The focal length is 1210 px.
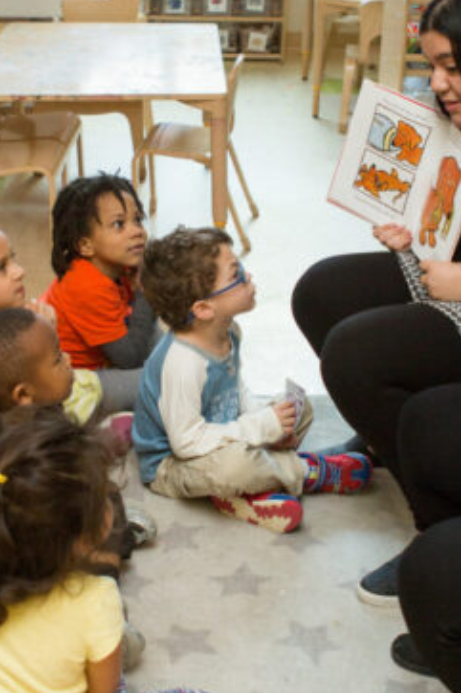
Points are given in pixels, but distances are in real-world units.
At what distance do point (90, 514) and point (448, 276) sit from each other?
977mm

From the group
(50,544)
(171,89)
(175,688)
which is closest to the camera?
(50,544)

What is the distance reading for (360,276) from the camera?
2.55 m

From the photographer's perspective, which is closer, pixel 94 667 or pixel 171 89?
pixel 94 667

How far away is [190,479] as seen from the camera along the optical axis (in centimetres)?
253

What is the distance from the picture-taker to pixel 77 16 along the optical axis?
15.9 feet

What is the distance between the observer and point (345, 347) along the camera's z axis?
2324mm

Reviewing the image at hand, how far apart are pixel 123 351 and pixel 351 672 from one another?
1.03m

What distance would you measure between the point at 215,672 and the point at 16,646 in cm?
58

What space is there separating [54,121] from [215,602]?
7.93 feet

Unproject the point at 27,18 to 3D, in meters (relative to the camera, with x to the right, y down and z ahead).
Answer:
(-0.89, -1.44, 5.23)

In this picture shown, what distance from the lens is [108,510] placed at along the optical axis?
5.41 ft

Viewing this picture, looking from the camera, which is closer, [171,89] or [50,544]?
[50,544]

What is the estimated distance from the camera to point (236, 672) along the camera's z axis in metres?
2.14

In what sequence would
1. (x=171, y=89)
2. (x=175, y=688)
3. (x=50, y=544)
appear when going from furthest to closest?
(x=171, y=89)
(x=175, y=688)
(x=50, y=544)

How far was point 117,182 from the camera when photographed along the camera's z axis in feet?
9.20

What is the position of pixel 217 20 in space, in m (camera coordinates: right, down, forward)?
(-0.08, -1.87, 6.82)

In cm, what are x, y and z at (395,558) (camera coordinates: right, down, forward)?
(32, 41, 243)

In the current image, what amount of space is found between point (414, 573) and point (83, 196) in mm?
1346

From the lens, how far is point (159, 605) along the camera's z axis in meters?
2.30

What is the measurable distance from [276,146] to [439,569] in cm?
373

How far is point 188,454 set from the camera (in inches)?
97.9
